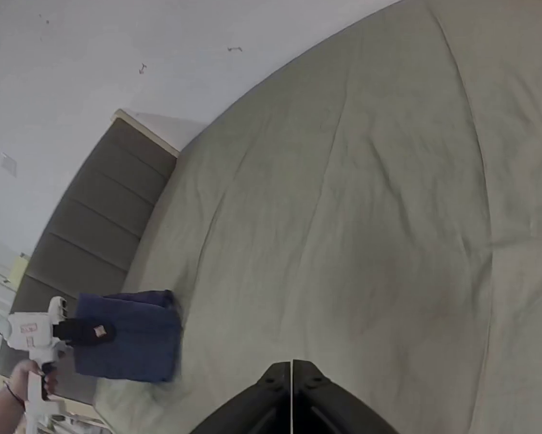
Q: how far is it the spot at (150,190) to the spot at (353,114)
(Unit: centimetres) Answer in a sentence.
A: distance from the spot at (150,190) to the spot at (353,114) is roughly 93.9 centimeters
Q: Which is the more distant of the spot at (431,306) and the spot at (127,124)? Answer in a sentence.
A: When the spot at (431,306) and the spot at (127,124) are compared by camera distance, the farther is the spot at (127,124).
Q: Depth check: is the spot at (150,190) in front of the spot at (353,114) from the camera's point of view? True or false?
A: false
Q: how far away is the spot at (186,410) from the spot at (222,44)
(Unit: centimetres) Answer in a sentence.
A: Between the spot at (222,44) and the spot at (186,410), the distance is 108.6 centimeters.
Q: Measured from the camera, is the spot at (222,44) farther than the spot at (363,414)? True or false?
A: true
